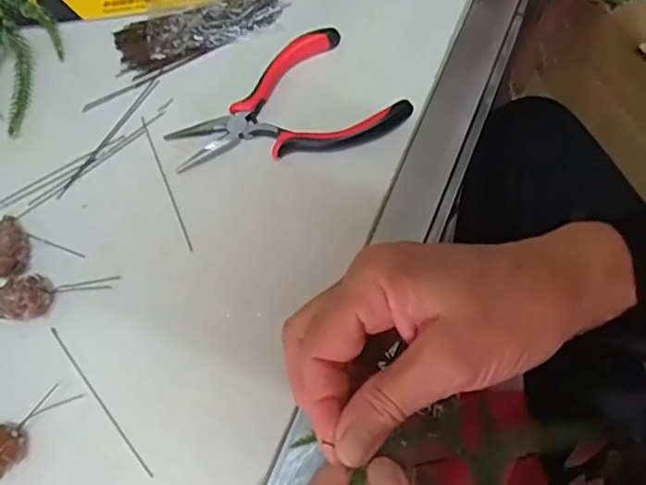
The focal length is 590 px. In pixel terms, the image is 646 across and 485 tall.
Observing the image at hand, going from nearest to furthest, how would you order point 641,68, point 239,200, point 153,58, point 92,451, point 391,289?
point 391,289
point 92,451
point 239,200
point 153,58
point 641,68

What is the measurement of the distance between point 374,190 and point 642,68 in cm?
53.7

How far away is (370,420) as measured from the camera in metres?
0.223

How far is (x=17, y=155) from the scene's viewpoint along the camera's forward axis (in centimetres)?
37.3

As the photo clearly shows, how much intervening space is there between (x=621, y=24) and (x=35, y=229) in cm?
70.1

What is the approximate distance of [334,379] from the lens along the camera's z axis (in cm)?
23.5

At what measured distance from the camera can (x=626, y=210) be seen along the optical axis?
507mm

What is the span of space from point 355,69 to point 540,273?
0.216 metres

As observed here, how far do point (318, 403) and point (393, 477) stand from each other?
3.9 centimetres

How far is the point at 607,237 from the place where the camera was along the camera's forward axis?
23.2 cm

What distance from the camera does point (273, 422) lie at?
1.000 feet

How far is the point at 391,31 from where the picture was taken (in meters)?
0.391

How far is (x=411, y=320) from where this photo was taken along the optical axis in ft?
0.740

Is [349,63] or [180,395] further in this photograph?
[349,63]

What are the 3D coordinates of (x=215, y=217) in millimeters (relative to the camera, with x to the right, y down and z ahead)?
(-64, -15, 348)

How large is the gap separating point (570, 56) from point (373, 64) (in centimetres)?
51.8

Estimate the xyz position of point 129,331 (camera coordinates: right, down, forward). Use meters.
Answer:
(-0.107, 0.049, 0.324)

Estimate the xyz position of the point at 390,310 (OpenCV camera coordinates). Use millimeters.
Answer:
(26, 26, 226)

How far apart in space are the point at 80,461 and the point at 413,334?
19.1 centimetres

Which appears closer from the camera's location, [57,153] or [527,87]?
[57,153]

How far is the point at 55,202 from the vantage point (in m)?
0.358

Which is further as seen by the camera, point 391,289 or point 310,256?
point 310,256

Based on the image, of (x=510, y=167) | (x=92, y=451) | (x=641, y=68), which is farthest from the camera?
(x=641, y=68)
